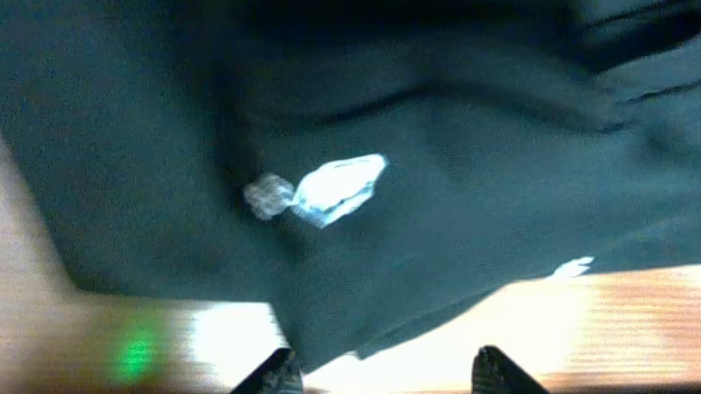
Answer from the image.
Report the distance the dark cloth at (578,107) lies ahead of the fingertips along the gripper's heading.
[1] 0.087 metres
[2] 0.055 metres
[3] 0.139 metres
[1] 0.087 metres
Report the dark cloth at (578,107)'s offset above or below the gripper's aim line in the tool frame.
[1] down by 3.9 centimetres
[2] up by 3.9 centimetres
[2] up by 3.9 centimetres
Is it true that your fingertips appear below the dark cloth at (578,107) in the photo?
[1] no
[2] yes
[2] yes
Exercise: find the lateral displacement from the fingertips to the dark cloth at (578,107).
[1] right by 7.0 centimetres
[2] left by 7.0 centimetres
[1] right by 7.0 centimetres
